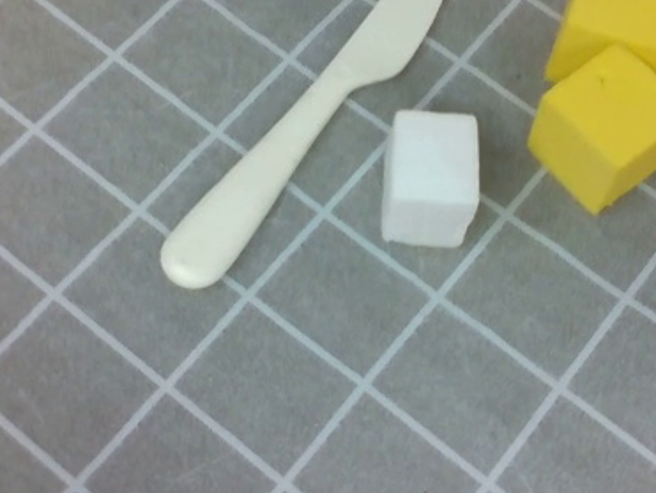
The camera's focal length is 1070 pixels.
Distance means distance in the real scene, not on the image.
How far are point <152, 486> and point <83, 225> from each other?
Point <152, 486> and point <83, 225> are 91 mm apart.
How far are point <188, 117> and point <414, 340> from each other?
Point <188, 117> and point <414, 340> are 112 mm apart.
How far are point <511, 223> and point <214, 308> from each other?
Point <511, 223> and point <214, 308> are 105 mm apart.
